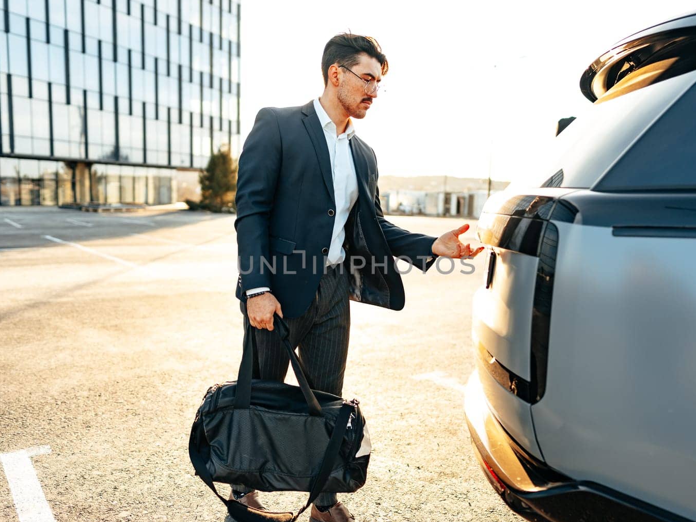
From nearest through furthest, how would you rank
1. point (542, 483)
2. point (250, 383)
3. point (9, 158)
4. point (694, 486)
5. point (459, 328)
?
1. point (694, 486)
2. point (542, 483)
3. point (250, 383)
4. point (459, 328)
5. point (9, 158)

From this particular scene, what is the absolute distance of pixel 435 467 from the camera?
2.86 m

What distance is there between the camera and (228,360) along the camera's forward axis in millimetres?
4591

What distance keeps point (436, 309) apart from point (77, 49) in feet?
125

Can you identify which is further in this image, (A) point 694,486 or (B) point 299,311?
(B) point 299,311

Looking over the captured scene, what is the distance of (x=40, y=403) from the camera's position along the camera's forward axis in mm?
3567

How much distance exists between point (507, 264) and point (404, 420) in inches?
79.1

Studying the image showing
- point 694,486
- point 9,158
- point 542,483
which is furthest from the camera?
point 9,158

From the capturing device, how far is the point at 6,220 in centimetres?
2331

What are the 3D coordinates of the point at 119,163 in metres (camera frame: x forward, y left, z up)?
(39.59, 16.37, 6.98)

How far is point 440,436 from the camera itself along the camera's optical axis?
10.6ft

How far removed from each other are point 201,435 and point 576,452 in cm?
135

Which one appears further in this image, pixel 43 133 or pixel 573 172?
pixel 43 133

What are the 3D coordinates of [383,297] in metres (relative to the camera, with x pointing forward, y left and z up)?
(2.54, -0.16, -0.17)

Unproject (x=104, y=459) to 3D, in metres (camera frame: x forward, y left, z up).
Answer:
(2.84, 1.25, -1.02)

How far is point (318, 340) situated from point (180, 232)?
17.8 m

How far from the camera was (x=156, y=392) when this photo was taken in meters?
3.82

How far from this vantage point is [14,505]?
2.41 m

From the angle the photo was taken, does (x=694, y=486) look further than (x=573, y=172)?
No

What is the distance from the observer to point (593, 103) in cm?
209

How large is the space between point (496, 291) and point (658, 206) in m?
0.58

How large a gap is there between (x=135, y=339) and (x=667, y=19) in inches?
190

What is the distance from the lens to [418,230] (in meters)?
22.8
